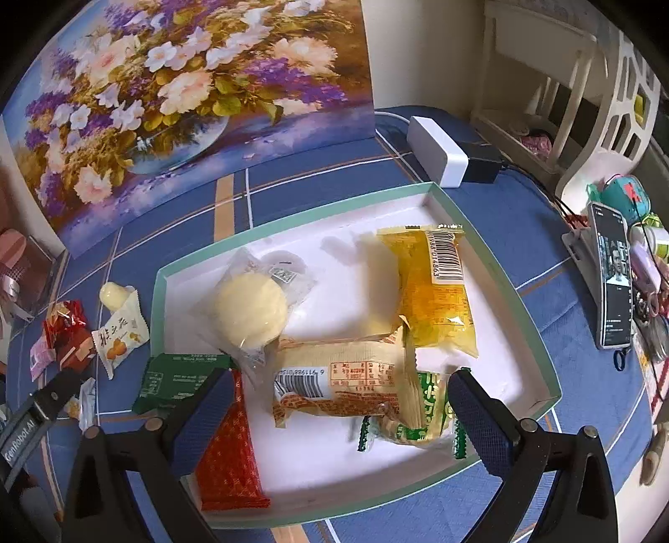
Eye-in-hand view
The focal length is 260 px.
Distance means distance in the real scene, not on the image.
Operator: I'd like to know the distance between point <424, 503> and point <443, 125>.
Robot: around 19.8 inches
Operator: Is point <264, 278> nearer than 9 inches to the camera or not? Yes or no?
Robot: yes
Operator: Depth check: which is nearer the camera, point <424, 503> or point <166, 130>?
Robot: point <424, 503>
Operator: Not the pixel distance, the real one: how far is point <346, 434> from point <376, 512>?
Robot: around 2.6 inches
